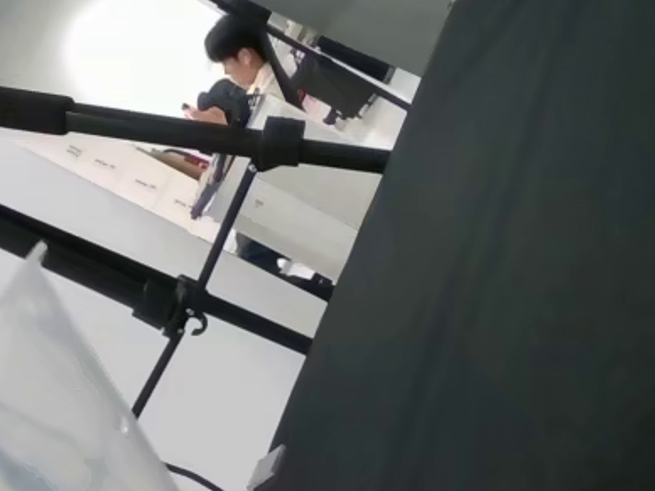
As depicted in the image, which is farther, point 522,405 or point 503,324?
point 503,324

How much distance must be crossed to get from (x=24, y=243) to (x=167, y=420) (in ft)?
4.010

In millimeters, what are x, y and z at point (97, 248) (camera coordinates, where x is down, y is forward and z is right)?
(3, 884, -196)

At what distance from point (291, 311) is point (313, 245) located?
0.557m

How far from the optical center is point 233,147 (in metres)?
0.764

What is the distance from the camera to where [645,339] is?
0.253m

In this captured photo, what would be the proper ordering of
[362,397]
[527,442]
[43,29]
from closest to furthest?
[527,442]
[362,397]
[43,29]

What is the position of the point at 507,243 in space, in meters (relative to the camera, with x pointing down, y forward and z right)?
(-0.001, 0.387, 0.068)

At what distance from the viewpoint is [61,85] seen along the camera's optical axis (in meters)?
6.392

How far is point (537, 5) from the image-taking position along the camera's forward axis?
52.7cm

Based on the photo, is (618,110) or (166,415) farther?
(166,415)

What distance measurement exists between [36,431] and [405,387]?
12.06 inches

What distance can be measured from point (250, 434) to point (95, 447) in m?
1.971

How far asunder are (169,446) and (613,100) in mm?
1764

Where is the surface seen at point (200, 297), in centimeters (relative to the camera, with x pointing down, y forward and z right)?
(4.5, 88.8, -10.9)

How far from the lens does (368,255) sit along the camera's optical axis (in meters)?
0.619

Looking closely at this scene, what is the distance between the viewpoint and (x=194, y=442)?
203.0 centimetres

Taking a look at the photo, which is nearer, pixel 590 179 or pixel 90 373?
pixel 90 373

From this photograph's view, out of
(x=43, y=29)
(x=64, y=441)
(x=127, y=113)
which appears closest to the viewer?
(x=64, y=441)

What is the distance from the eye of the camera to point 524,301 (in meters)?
0.341

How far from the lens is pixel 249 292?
8.045 feet

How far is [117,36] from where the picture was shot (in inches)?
255.22

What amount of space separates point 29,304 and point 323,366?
1.531 feet
